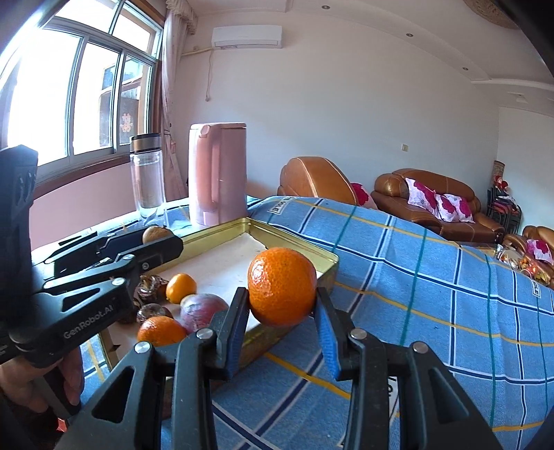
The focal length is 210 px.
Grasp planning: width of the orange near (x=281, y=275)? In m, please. 0.035 m.
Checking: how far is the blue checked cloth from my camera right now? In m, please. 0.284 m.
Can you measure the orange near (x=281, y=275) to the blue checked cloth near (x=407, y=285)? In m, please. 0.272 m.
